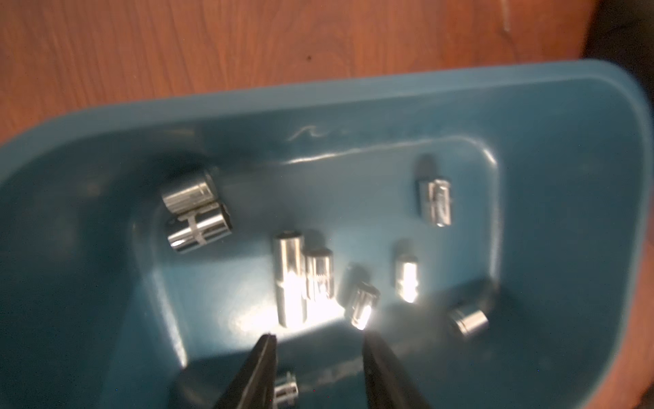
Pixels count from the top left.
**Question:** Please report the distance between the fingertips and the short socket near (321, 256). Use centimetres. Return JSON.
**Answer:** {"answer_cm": 4.1}

